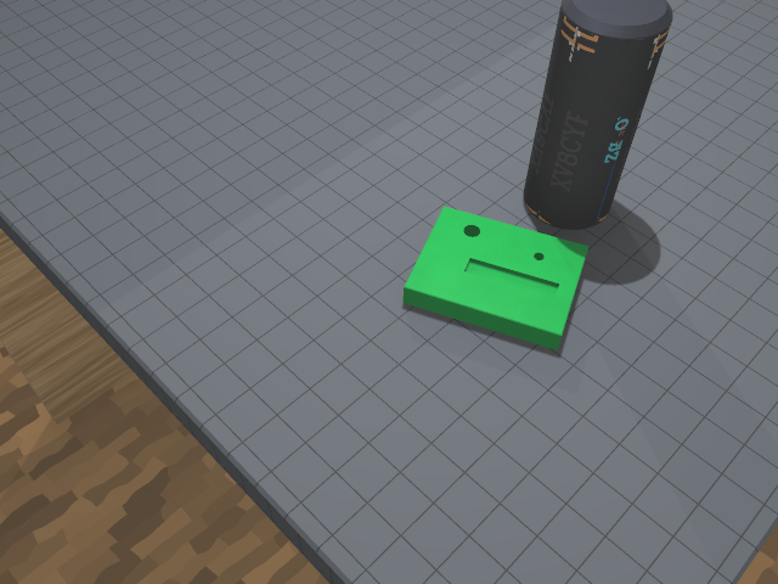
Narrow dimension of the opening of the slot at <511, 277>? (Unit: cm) 1.1 cm
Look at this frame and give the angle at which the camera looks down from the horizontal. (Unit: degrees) 51°
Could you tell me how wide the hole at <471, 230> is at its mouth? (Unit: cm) 1.0 cm
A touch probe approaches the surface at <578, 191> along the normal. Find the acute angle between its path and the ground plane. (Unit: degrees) 0°
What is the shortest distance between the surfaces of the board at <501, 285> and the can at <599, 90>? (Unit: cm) 1.7 cm
